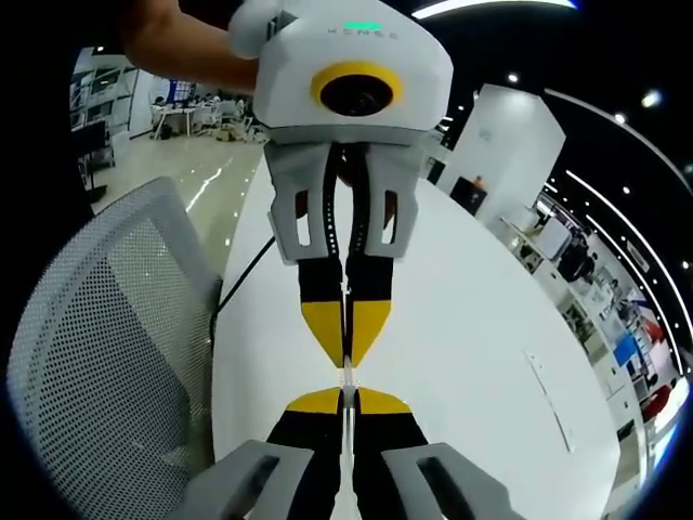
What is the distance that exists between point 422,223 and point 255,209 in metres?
0.53

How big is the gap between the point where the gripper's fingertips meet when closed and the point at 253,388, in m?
0.14

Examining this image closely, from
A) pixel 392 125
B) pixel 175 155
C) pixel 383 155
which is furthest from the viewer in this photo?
pixel 175 155

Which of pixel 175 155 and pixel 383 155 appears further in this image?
pixel 175 155

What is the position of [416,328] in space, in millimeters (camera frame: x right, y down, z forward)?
(109, 80, 342)

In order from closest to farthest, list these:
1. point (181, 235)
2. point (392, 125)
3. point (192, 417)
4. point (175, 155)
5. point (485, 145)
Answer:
point (392, 125)
point (192, 417)
point (181, 235)
point (485, 145)
point (175, 155)

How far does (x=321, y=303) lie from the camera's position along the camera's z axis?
122 millimetres

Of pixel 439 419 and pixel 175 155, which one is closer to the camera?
pixel 439 419

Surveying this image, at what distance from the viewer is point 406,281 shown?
0.43 meters

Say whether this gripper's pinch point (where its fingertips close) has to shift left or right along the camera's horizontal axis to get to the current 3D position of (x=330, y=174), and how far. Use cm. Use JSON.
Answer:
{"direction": "left", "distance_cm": 2.0}

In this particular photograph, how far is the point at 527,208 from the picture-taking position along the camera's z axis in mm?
1791

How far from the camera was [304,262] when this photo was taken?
0.387ft

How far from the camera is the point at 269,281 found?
1.035 ft

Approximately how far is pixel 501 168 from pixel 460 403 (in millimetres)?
2543

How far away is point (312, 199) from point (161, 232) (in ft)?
0.67

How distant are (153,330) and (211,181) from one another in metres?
2.80

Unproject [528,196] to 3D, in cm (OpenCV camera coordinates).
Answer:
(217.2, -97.2, 196.1)

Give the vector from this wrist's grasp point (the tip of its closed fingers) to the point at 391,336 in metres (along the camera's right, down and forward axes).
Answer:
(0.052, 0.028, 0.186)

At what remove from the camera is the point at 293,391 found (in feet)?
0.70

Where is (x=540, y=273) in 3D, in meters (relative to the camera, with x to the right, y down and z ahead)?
(1.784, -0.041, 1.548)

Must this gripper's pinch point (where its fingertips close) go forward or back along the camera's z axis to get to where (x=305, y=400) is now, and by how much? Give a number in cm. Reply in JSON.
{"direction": "back", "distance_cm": 4.0}

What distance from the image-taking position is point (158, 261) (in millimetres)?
185

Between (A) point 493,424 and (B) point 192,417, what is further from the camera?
(A) point 493,424

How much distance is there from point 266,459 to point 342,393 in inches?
2.29

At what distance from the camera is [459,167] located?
2315 millimetres

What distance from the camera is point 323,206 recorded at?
111 mm

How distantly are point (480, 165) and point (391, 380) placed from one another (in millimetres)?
2707
